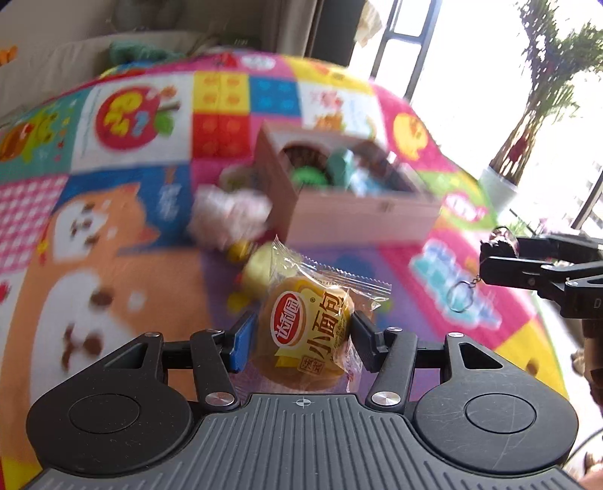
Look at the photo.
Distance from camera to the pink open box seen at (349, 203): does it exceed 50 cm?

No.

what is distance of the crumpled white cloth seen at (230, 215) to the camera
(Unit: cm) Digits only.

23

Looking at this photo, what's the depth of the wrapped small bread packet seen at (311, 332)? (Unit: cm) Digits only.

12

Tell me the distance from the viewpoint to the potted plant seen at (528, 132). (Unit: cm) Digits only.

113

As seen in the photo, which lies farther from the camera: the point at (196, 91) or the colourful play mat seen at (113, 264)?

point at (196, 91)

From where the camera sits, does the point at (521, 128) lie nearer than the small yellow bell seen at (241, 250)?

No.

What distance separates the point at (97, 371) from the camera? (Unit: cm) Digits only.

6

